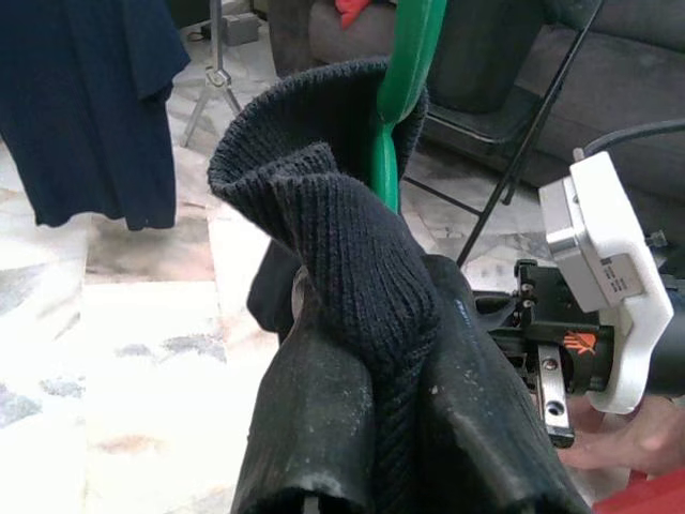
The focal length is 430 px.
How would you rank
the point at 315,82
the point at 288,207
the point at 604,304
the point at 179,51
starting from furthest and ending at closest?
the point at 179,51
the point at 604,304
the point at 315,82
the point at 288,207

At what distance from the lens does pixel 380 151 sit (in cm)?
9.3

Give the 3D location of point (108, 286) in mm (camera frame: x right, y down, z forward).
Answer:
(-533, 62, 977)

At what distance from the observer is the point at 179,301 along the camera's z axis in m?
0.972

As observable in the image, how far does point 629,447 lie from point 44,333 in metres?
1.098

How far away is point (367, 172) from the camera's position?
0.314 feet

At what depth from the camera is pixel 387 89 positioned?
0.280 ft

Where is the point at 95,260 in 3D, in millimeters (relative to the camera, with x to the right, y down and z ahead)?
(-588, 4, 1022)

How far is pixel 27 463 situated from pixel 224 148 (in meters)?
0.911

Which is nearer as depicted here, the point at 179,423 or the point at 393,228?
the point at 393,228

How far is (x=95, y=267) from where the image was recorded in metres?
1.010

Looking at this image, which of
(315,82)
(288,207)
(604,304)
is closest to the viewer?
(288,207)

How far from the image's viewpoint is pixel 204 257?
1.064 meters

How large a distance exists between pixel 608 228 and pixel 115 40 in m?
0.826

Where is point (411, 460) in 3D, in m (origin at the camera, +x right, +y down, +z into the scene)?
(0.009, 0.028, 0.060)

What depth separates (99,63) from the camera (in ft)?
2.387

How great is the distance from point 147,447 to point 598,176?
84.6 centimetres

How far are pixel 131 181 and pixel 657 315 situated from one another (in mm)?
939

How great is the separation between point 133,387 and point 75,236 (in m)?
0.461

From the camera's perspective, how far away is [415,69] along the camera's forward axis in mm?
81

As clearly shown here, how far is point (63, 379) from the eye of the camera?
2.720 ft
